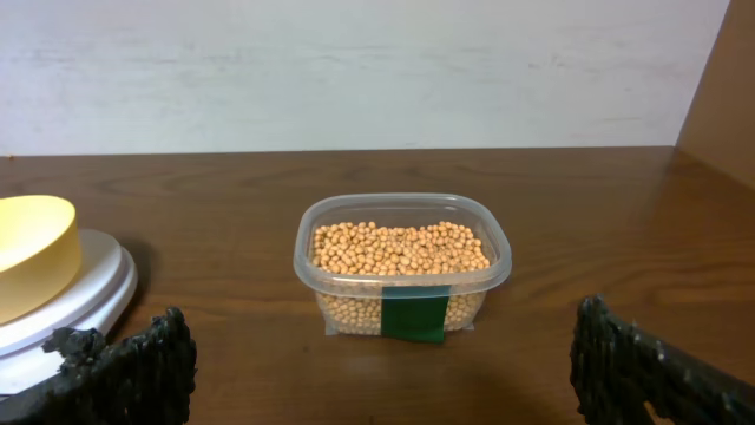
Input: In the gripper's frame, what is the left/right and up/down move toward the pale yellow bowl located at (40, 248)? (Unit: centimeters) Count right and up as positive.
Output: -22.6, -5.9
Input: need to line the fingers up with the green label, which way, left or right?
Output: right
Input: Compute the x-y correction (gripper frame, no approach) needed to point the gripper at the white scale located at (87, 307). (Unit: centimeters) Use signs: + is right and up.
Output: -21.4, -11.2
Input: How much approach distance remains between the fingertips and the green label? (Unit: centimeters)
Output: 14.4
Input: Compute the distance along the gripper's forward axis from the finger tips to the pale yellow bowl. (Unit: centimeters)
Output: 14.9
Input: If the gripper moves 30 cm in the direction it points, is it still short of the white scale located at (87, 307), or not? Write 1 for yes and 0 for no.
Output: 0
